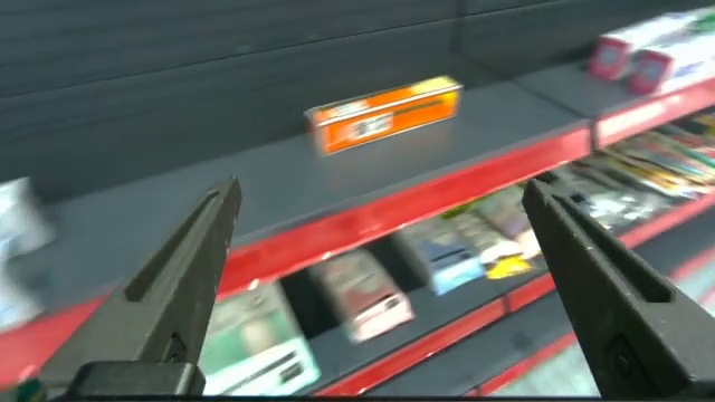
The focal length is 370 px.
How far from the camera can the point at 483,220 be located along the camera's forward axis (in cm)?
89.1

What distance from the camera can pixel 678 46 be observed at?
0.51 meters

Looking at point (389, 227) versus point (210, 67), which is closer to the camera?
point (389, 227)

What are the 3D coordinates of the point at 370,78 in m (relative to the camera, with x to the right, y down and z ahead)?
(0.024, -0.207, 0.597)

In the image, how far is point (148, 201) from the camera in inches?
15.98

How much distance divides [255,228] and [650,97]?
0.57 m

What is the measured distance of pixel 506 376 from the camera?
1066 millimetres

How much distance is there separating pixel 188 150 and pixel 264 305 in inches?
12.75

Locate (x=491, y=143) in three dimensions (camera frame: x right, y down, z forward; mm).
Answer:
(160, -75, 436)

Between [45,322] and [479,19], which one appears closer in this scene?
[45,322]

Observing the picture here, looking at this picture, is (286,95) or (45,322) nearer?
(45,322)

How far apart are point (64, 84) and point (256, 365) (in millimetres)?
498

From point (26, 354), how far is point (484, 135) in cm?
50.2

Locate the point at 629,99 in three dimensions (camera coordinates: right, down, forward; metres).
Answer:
(0.384, -0.150, 0.513)

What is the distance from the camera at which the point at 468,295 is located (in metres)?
0.77

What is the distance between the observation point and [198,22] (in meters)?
0.50

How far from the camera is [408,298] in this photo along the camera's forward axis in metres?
0.77

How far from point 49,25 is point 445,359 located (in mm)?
1097

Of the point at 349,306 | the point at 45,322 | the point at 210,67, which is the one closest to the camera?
the point at 45,322

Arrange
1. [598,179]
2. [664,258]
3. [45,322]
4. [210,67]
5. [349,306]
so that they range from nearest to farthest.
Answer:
[45,322] → [210,67] → [349,306] → [598,179] → [664,258]

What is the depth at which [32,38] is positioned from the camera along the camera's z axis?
44.2 cm

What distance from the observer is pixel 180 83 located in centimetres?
53.4

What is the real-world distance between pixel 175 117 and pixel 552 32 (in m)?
0.73
